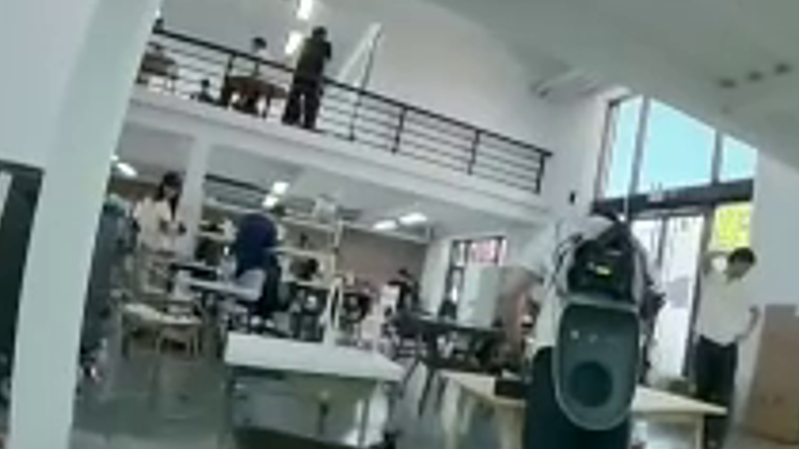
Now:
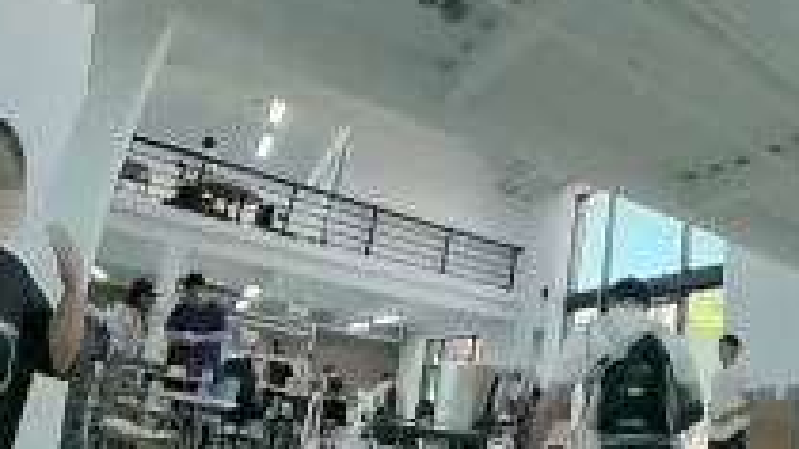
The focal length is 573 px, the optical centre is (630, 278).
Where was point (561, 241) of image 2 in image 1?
[591, 146]
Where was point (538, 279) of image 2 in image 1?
[566, 184]
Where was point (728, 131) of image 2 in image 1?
[769, 36]
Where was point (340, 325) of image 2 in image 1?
[366, 223]
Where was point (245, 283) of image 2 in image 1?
[273, 179]
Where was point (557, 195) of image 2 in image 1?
[589, 100]
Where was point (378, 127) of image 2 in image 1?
[409, 20]
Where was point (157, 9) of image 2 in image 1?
out of view
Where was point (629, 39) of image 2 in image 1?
out of view
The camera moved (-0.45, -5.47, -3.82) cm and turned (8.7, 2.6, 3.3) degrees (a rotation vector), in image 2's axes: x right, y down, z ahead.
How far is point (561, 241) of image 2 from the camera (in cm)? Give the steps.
Match in image 1: (591, 146)
Lens distortion: small
With the camera's turn undone = (591, 146) rotated by (-8.7, -2.6, -3.3) degrees = (561, 238)
Shift in y = 238 - 241 = -3 px, too small to triangulate
Estimated depth ~ 452.7 cm
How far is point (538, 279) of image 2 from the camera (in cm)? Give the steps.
Match in image 1: (566, 184)
Lens distortion: small
With the camera's turn undone = (566, 184) rotated by (-8.7, -2.6, -3.3) degrees = (538, 276)
Shift in y = 276 - 279 = -3 px, too small to triangulate
Estimated depth ~ 455.8 cm
